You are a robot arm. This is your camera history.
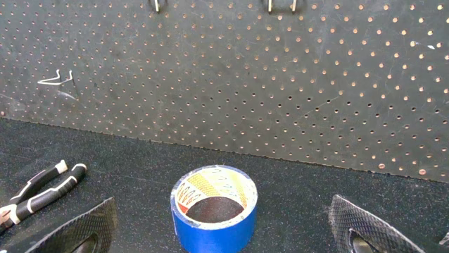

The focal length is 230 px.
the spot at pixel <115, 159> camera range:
37.5 cm
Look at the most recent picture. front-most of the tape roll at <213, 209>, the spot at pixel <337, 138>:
the tape roll at <213, 209>
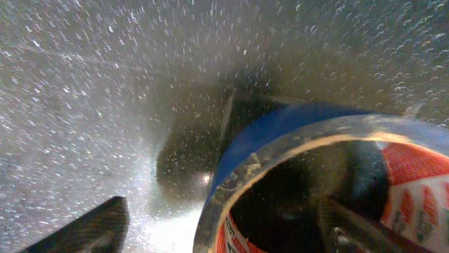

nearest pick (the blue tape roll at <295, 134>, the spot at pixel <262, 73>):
the blue tape roll at <295, 134>
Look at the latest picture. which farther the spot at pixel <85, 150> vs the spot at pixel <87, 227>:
the spot at pixel <85, 150>
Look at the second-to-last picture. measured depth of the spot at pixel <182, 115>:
38.2 cm
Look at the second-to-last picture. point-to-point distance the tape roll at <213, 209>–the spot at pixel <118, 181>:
14.8 cm
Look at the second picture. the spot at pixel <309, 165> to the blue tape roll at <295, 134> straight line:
6.0 cm
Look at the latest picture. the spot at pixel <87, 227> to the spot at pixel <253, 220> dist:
7.8 cm
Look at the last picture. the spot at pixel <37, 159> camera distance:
12.7 cm
